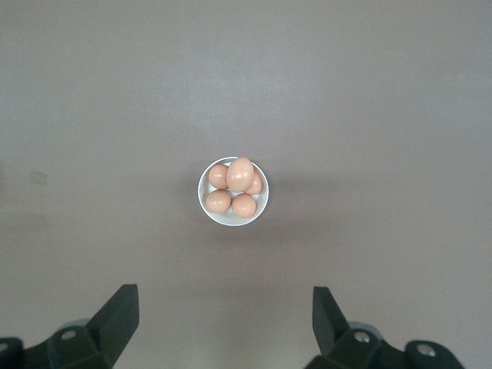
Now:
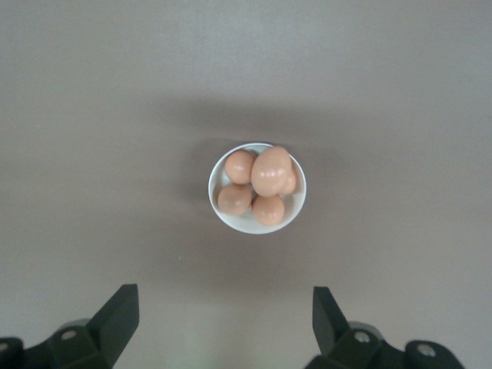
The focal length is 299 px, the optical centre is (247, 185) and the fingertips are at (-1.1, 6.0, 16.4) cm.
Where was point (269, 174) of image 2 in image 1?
[237, 176]
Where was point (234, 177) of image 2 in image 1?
[215, 183]
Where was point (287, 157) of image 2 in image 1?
[250, 164]
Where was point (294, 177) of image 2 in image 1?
[259, 181]
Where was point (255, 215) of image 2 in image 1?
[234, 212]
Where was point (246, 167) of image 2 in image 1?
[222, 174]
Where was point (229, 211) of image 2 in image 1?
[215, 210]
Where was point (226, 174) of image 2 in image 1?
[210, 182]
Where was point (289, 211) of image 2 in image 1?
[259, 206]
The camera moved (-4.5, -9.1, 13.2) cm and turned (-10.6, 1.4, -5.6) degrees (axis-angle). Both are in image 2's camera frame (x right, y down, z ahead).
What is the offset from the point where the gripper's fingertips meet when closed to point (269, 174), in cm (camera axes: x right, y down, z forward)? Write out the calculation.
Match in image 1: (237, 176)
Lens distortion: small
With the camera's turn undone = (237, 176) rotated by (10.6, -1.4, 5.6) degrees = (233, 118)
Parallax in y = 118 − 174 = -56 px
Pixels from centre = 118 − 185 = -67 px
Depth = (focal length × move down − pixels from centre × move ahead) ÷ parallax = (299 × (-9.1) − (-67) × 13.2) ÷ (-56) = (-2720.9 − (-884.4)) ÷ (-56) = -1836.5 ÷ (-56) = 32.8 cm
Right of the camera = (x − centre x) × depth ÷ focal length = (269 − 247) × 32.8 ÷ 299 = 2.4 cm
Down from the camera = (y − centre y) × depth ÷ focal length = (174 − 185) × 32.8 ÷ 299 = -1.2 cm
From the fingertips = (right, down, depth) − fingertips = (2.4, -1.2, 32.8) − (-1.1, 6.0, 16.4) = (3.5, -7.2, 16.4) cm
Would the fingertips close on that exact spot? no
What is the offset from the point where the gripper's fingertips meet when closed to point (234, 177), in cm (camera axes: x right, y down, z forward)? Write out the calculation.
Match in image 1: (215, 183)
Lens distortion: small
With the camera's turn undone = (215, 183) rotated by (10.6, -1.4, 5.6) degrees = (210, 123)
Parallax in y = 123 − 177 = -54 px
Pixels from centre = 123 − 185 = -62 px
Depth = (focal length × move down − pixels from centre × move ahead) ÷ parallax = (299 × (-9.1) − (-62) × 13.2) ÷ (-54) = (-2720.9 − (-818.4)) ÷ (-54) = -1902.5 ÷ (-54) = 35.2 cm
Right of the camera = (x − centre x) × depth ÷ focal length = (234 − 247) × 35.2 ÷ 299 = -1.5 cm
Down from the camera = (y − centre y) × depth ÷ focal length = (177 − 185) × 35.2 ÷ 299 = -0.9 cm
From the fingertips = (right, down, depth) − fingertips = (-1.5, -0.9, 35.2) − (-1.1, 6.0, 16.4) = (-0.4, -6.9, 18.8) cm
Would the fingertips close on that exact spot? no
